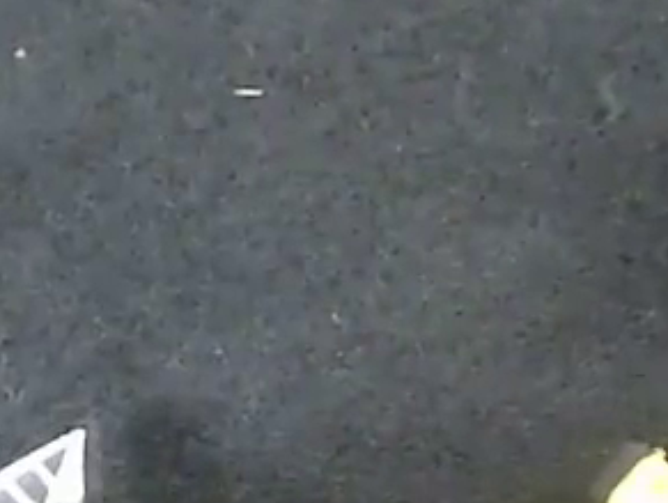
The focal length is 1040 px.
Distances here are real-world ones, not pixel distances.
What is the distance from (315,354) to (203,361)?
0.046ft

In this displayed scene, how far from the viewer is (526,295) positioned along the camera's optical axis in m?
0.133

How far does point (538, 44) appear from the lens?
0.130m

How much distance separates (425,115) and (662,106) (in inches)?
1.09

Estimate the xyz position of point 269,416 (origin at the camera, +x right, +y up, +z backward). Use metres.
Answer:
(-0.008, -0.021, -0.130)

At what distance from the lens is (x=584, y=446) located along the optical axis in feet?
0.446

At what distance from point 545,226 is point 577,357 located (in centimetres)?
1.7

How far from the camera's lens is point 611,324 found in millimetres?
135

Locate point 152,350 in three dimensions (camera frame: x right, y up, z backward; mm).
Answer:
(-22, -12, -127)

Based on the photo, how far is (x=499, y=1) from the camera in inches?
5.08

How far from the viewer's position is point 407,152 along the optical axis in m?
0.129

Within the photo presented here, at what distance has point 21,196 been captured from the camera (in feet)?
0.403

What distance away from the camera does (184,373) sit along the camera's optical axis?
0.419 ft

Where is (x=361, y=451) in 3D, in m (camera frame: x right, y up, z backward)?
(0.003, -0.025, -0.132)

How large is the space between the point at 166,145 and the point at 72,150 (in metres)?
0.011

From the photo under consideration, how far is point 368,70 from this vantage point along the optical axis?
128 mm

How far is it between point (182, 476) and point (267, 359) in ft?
0.060

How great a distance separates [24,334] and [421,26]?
60mm
